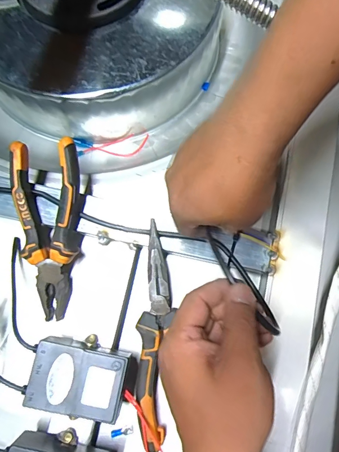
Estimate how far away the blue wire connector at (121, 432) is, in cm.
32.0
